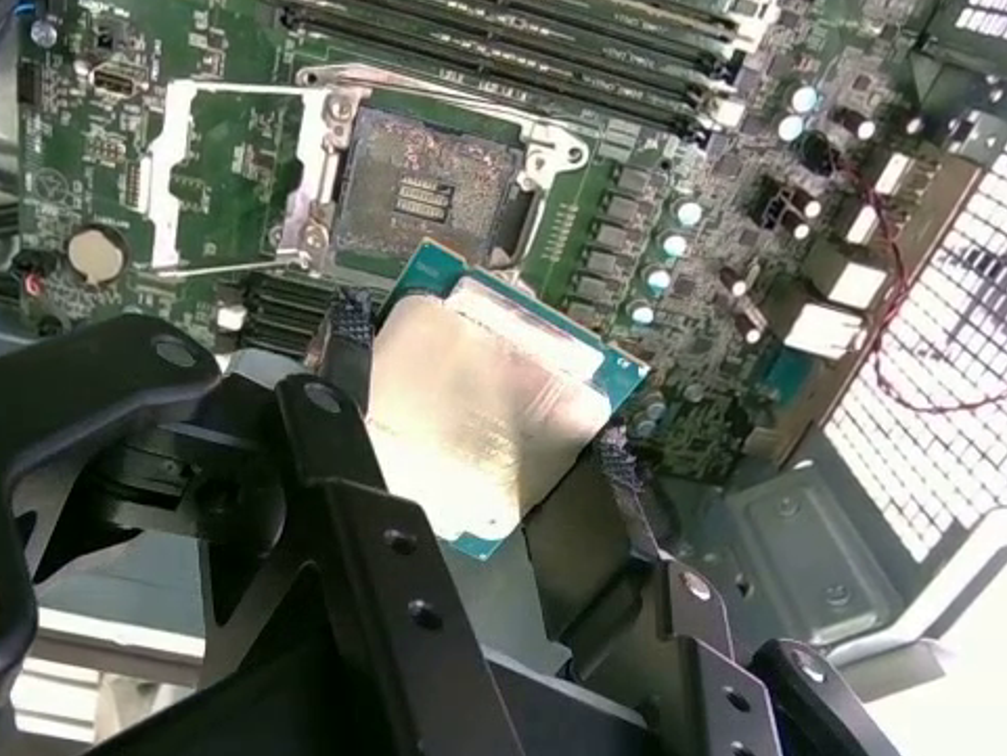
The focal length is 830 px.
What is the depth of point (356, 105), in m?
0.277
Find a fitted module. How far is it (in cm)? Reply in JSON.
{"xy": [639, 141], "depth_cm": 28.5}
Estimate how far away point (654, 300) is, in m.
0.318
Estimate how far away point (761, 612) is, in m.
0.274
